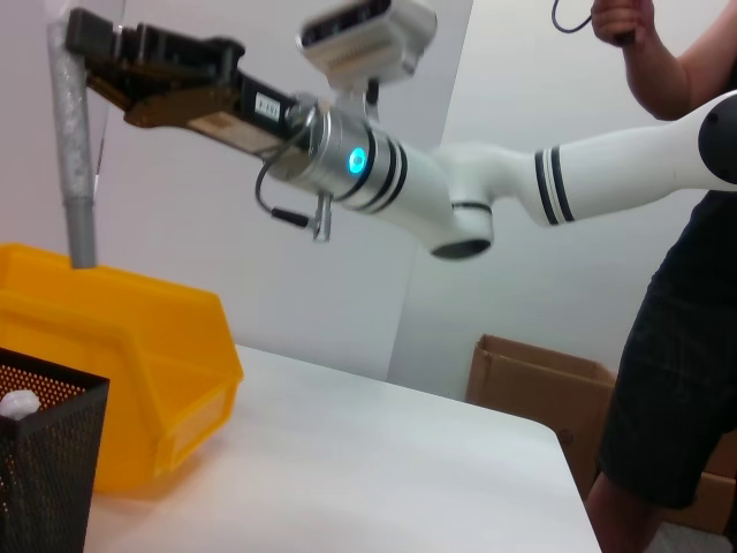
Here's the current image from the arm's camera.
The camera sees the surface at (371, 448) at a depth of 625 millimetres.
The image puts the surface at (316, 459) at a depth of 580 millimetres.
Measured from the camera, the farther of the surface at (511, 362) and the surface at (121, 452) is the surface at (511, 362).
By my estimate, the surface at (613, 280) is 2803 millimetres from the camera.
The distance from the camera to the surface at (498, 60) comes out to 2634 millimetres.
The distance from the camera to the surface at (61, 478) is 335 millimetres.
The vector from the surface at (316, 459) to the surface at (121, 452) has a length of 184 millimetres.
